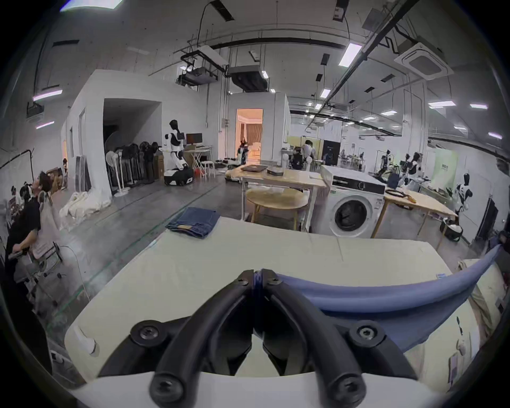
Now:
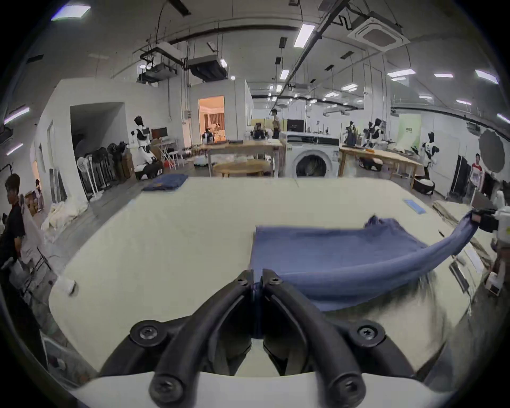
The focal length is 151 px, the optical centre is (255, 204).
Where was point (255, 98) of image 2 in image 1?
[292, 113]
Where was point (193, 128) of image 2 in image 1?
[229, 138]
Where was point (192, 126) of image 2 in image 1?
[228, 136]
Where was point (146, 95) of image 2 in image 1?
[184, 98]
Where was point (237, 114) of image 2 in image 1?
[274, 129]
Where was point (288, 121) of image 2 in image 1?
[325, 142]
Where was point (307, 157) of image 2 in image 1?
[349, 201]
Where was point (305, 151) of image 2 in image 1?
[349, 195]
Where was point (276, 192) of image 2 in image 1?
[318, 265]
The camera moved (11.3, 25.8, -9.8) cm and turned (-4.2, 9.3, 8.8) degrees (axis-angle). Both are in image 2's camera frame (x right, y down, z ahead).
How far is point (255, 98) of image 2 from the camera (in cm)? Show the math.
Match in image 1: (292, 113)
Lens distortion: too large to triangulate
Estimated depth: about 706.1 cm
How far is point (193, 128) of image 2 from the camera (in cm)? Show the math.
Match in image 1: (229, 138)
Lens distortion: too large to triangulate
Estimated depth: about 565.8 cm
